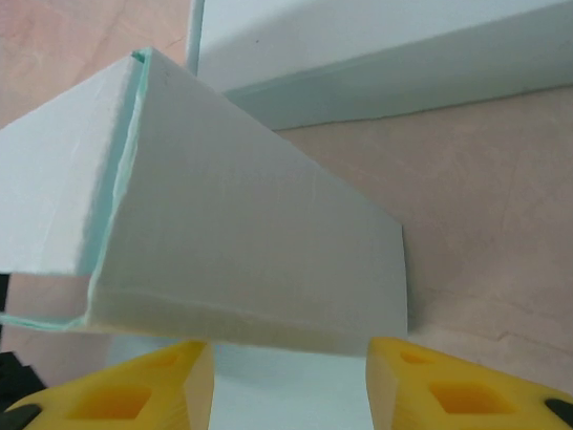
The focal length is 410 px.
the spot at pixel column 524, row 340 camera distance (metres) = 0.11
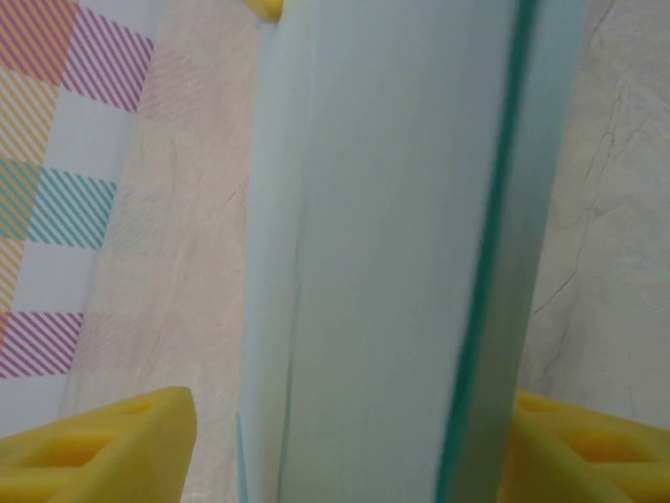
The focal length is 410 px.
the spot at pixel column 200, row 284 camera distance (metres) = 0.34
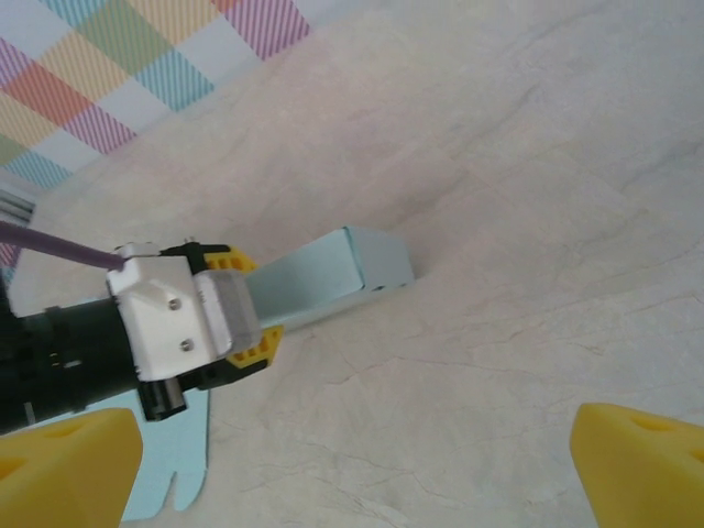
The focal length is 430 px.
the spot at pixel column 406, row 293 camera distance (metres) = 0.37
